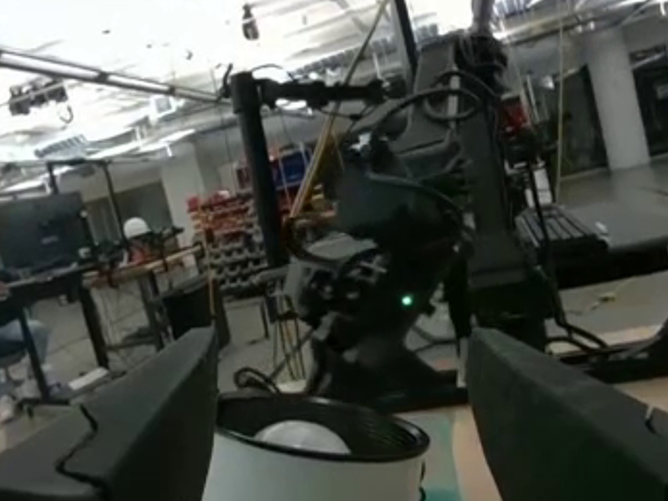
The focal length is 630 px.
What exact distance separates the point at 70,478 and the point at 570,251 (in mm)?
1235

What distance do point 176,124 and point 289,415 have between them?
193.45 inches

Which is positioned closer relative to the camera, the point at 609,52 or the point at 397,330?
the point at 397,330

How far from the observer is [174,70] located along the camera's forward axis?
4813 mm

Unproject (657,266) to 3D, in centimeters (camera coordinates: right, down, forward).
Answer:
(58.4, 2.9, 117.2)

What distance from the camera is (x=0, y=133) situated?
473.9 centimetres

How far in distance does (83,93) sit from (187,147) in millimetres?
919

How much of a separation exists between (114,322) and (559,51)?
3.951 m

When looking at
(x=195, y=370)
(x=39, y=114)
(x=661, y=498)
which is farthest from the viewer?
(x=39, y=114)

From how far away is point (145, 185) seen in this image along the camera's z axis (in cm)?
491.8

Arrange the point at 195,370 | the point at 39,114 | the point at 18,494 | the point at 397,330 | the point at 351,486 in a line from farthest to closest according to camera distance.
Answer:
1. the point at 39,114
2. the point at 397,330
3. the point at 351,486
4. the point at 195,370
5. the point at 18,494

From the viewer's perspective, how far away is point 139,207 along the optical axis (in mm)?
4917

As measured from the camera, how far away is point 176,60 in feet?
15.729

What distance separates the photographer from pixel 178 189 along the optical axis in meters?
4.953

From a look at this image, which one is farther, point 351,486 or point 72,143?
point 72,143

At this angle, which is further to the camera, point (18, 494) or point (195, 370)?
point (195, 370)

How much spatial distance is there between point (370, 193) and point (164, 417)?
41.0 cm

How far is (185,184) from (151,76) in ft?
2.904

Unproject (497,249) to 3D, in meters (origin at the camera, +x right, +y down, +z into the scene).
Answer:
(0.180, -0.001, 0.708)

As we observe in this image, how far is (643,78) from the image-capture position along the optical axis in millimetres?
4988

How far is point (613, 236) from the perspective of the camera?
49.09 inches

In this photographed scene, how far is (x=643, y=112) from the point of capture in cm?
502.9

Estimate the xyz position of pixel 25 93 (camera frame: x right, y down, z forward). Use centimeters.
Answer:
(-242.0, -123.2, 469.7)
